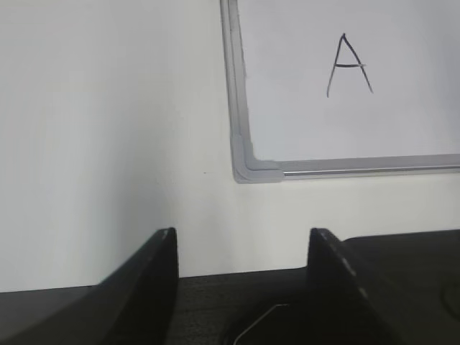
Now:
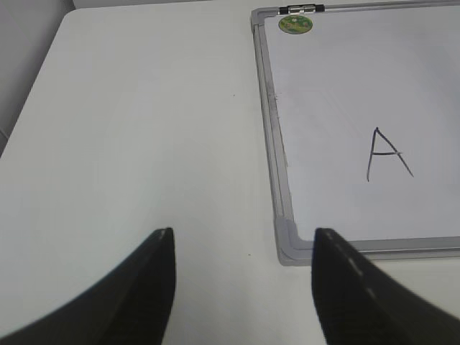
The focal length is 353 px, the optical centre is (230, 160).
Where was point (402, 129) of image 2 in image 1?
[369, 37]
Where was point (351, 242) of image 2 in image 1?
[303, 161]
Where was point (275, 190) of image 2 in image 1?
[232, 106]
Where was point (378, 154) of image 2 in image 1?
[341, 66]
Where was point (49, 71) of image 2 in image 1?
out of view
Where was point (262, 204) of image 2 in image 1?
[219, 120]
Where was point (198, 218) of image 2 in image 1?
[150, 135]
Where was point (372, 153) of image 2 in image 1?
[335, 65]
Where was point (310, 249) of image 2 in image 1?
[264, 168]
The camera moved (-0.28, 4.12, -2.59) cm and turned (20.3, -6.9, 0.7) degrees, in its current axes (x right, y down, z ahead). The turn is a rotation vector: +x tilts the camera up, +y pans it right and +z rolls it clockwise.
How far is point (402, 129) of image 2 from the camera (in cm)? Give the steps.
Same point in image 1: (369, 37)
Lens distortion: small
Corrected for the turn = (369, 37) rotated by (-20.3, 6.9, -0.7) degrees = (410, 162)
Shift in y = 162 - 129 = 33 px
Pixels from centre = 162 - 160 = 2 px
Depth = (focal length × move down - pixels from centre × move ahead) / shift = (353 × 4.12 - 2 × (-2.59)) / 33 = (1454.36 - (-5.18)) / 33 = 1459.54 / 33 = 44.2 cm
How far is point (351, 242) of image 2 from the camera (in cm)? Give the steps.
Same point in image 1: (303, 161)
Lens distortion: small
Corrected for the turn = (303, 161) rotated by (-20.3, 6.9, -0.7) degrees = (357, 293)
Shift in y = 293 - 242 = 51 px
Pixels from centre = 293 - 160 = 133 px
Depth = (focal length × move down - pixels from centre × move ahead) / shift = (353 × 4.12 - 133 × (-2.59)) / 51 = (1454.36 - (-344.47)) / 51 = 1798.83 / 51 = 35.3 cm
